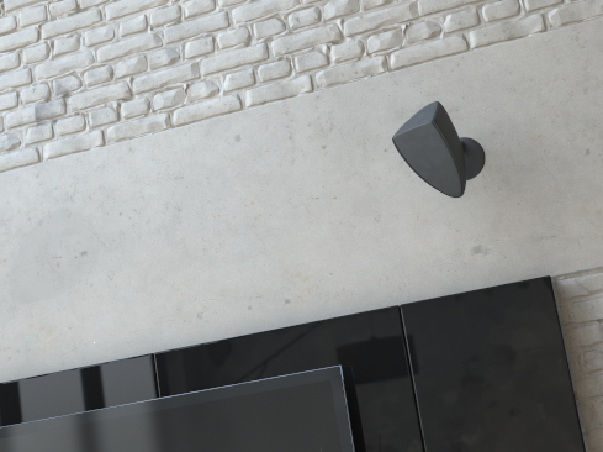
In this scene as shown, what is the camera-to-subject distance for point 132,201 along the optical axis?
12.9 ft

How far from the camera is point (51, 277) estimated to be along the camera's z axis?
400cm

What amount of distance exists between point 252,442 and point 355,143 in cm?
104

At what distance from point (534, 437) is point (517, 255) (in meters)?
0.57

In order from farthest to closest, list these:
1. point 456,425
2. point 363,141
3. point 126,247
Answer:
point 126,247 → point 363,141 → point 456,425

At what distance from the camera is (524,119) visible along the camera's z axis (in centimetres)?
348

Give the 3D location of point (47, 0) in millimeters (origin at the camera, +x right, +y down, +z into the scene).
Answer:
(-965, -856, 4168)

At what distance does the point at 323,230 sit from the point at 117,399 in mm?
911

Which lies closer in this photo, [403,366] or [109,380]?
[403,366]

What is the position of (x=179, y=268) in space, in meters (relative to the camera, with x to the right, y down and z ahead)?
(-0.43, 0.15, 3.83)

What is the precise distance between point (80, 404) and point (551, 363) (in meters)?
1.61

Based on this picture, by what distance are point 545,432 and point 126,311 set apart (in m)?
1.52

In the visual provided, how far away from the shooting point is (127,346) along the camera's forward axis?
12.7 feet

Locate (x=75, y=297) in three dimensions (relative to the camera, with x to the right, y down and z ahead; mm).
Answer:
(-812, 255, 3952)

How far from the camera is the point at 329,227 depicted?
144 inches

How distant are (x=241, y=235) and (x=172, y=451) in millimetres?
758

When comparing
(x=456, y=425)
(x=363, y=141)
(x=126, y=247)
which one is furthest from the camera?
(x=126, y=247)

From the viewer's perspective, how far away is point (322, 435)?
11.2ft

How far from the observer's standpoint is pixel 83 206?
399cm

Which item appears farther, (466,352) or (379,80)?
(379,80)

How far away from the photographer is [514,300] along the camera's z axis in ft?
10.9

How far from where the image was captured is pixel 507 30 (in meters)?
3.54

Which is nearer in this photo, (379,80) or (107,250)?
(379,80)
